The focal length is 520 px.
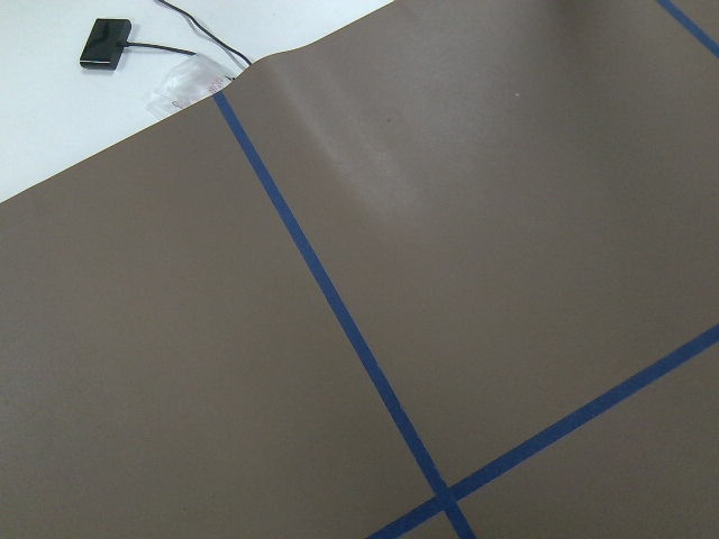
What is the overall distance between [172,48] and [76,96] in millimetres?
133

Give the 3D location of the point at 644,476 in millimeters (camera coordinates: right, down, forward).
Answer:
(192, 138, 350)

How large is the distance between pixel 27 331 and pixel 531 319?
40.9 cm

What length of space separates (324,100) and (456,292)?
0.717ft

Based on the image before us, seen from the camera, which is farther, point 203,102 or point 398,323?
point 203,102

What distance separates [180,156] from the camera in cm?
47.7

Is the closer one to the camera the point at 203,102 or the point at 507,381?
the point at 507,381

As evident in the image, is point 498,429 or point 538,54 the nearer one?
point 498,429

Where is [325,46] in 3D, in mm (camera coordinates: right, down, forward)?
(-33, -217, 502)

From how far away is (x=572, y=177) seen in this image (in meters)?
0.430

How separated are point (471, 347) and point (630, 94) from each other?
26.5 centimetres

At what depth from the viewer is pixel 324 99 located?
1.579 feet

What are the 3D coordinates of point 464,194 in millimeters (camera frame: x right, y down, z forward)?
(88, -64, 435)

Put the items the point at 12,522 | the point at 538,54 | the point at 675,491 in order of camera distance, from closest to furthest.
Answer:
the point at 675,491 → the point at 12,522 → the point at 538,54

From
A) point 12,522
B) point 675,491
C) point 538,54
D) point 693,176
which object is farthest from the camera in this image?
point 538,54

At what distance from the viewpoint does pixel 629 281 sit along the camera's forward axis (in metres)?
0.396

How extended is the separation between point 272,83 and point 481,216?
0.771 ft

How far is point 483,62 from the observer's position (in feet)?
1.564

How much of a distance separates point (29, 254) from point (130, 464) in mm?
212

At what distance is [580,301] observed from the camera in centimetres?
39.5

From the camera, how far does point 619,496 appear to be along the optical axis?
1.141 ft

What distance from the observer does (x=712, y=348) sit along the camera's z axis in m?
0.373

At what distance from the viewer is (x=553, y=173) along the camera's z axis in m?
0.433
